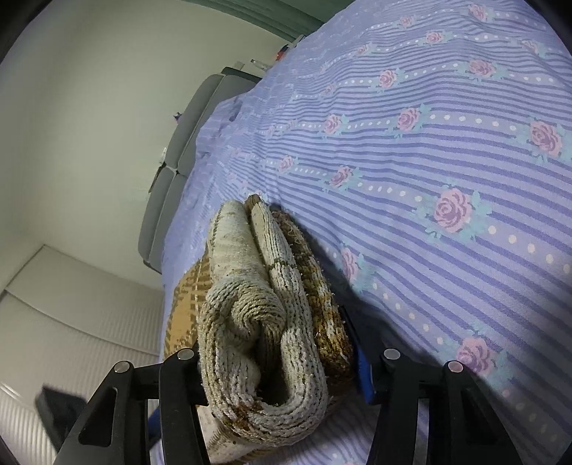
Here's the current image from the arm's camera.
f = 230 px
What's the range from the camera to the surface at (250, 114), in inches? 21.2 in
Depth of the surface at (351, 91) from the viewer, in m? 0.156 m
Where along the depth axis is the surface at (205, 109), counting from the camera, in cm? 150.0 cm
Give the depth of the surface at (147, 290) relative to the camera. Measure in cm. 214.0 cm
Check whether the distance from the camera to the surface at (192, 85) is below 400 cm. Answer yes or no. Yes
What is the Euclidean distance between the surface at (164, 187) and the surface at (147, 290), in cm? 122.9 cm
